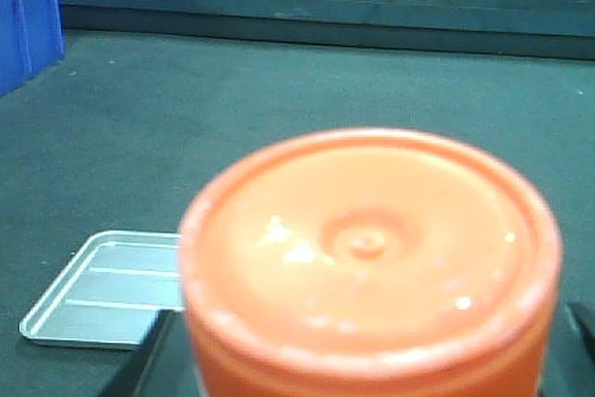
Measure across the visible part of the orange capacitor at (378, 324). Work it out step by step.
Actual size ≈ 4.1 cm
Edge pixels: (187, 324), (548, 324)
Size in pixels = 548 − 187 = 361 px
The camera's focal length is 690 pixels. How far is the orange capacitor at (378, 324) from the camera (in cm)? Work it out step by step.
Distance from the camera = focal length × actual size ÷ size in pixels = 690 × 4.1 ÷ 361 = 7.8 cm
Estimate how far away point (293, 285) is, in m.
0.077
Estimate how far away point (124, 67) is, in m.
1.030
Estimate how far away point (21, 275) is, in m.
0.550
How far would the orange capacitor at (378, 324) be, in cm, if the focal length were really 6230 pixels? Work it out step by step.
Distance from the camera = focal length × actual size ÷ size in pixels = 6230 × 4.1 ÷ 361 = 70.8 cm
